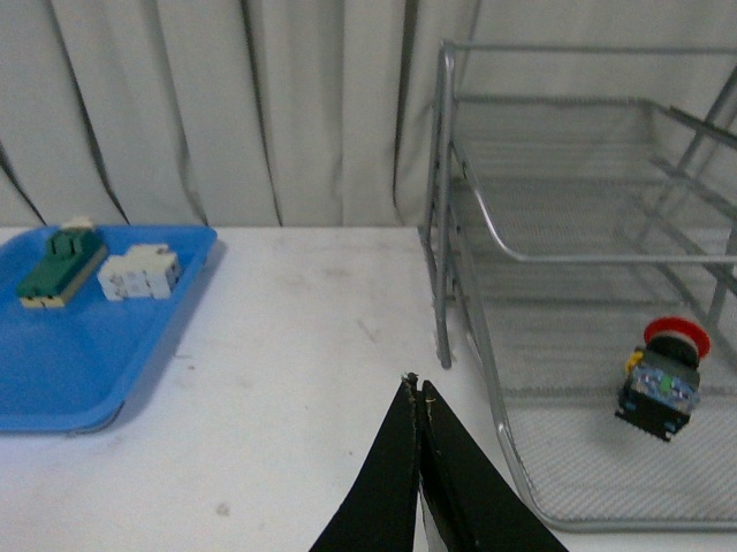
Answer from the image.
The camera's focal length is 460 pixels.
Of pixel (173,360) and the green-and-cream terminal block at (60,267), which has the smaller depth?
Pixel (173,360) is nearer the lens.

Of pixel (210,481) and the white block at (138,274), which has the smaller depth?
Pixel (210,481) is nearer the lens.

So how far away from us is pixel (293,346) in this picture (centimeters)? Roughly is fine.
The camera is 46 cm from pixel (293,346).

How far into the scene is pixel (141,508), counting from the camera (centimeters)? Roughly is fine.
The camera is 31 cm from pixel (141,508).

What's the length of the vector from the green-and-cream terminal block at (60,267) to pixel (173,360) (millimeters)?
roughly 206 mm

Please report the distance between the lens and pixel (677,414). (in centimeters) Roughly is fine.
The depth is 24 cm.

